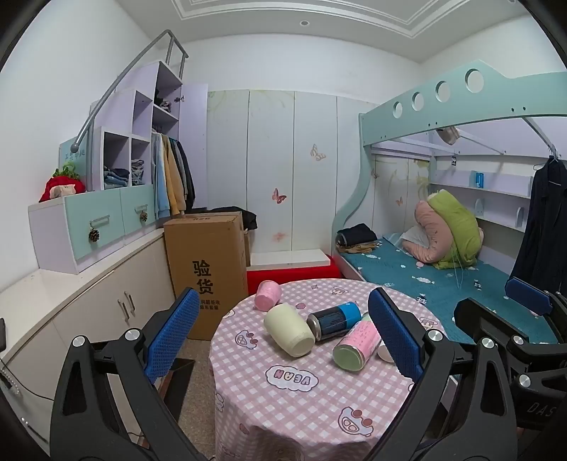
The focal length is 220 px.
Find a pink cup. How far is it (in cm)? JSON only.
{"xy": [268, 295], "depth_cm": 55.2}
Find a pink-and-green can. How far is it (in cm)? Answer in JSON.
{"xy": [356, 340], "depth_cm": 34.2}
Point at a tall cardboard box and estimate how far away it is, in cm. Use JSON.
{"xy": [209, 269], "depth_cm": 119.7}
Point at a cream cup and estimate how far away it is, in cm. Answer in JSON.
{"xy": [288, 328], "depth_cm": 38.8}
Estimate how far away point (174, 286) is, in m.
1.203
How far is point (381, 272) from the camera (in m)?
1.374
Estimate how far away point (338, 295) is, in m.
0.626
